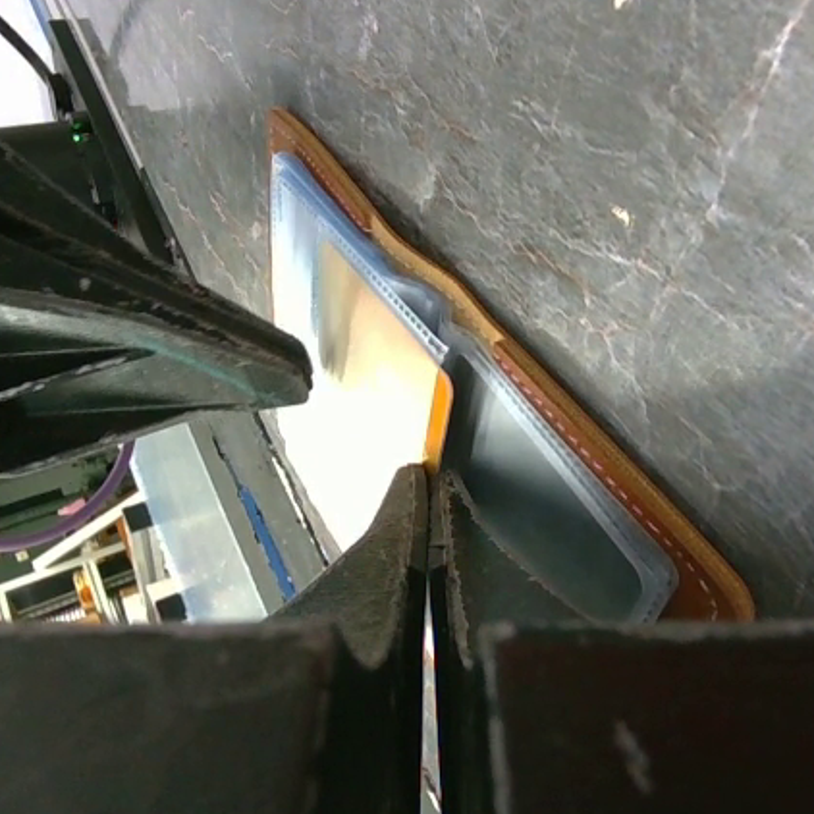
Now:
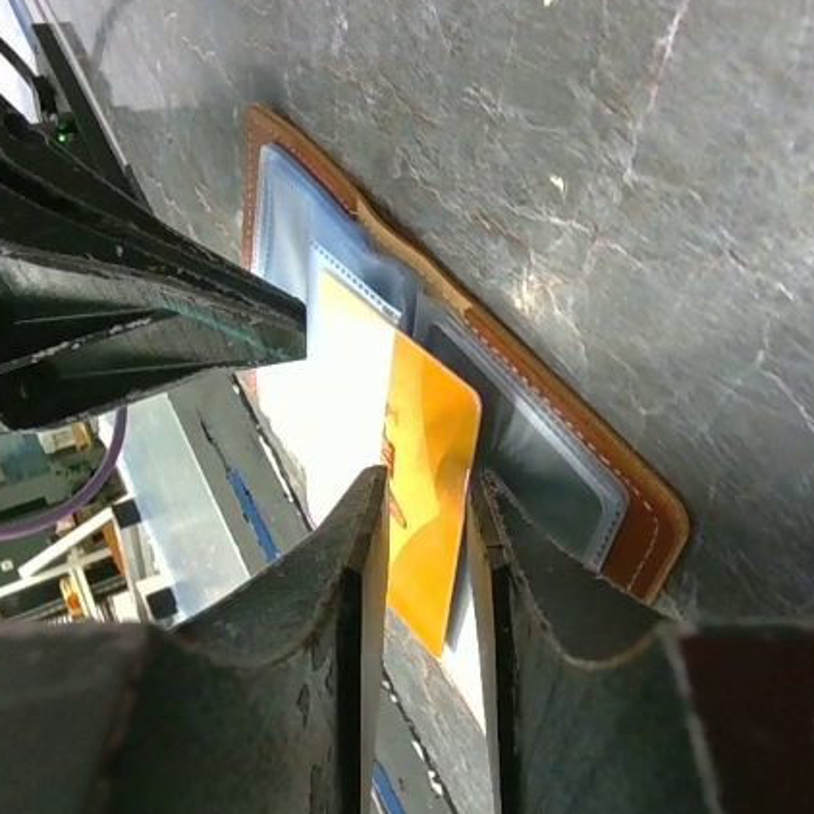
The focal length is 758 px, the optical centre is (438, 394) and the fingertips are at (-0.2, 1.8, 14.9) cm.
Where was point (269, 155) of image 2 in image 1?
[279, 165]
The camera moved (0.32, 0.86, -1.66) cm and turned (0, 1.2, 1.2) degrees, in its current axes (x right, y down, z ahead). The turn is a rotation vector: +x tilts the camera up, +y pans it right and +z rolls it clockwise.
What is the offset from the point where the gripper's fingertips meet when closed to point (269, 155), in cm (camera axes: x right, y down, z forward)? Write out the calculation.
In image 1: (279, 165)
Lens distortion: too large to triangulate
Depth ≈ 19.4 cm
Right of the camera = (x − centre x) × depth ÷ focal length = (269 − 438) × 19.4 ÷ 758 = -4.3 cm
Down from the camera = (y − centre y) × depth ÷ focal length = (155 − 394) × 19.4 ÷ 758 = -6.1 cm
Offset = (right, down, depth) − fingertips = (-4.3, -6.1, 19.4) − (-0.2, 1.8, 14.9) = (-4.1, -7.9, 4.5) cm
Would the fingertips close on that exact spot? no
